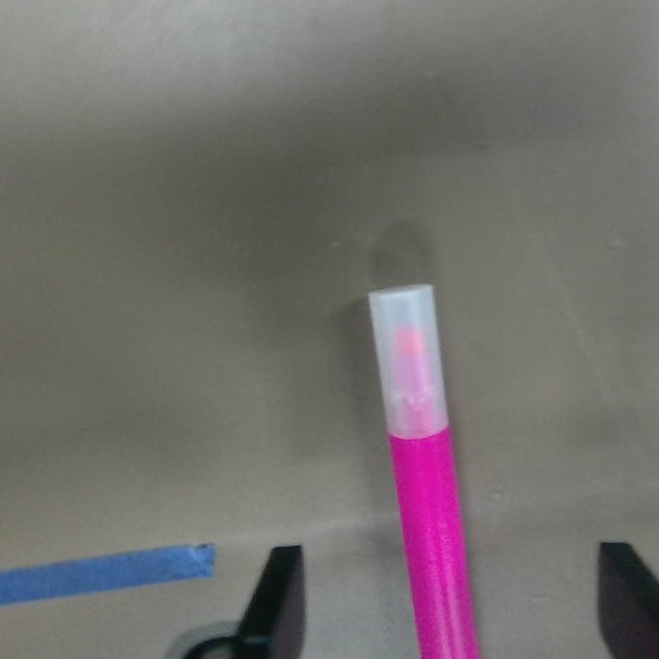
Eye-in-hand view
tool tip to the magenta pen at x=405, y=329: 6.1 centimeters.
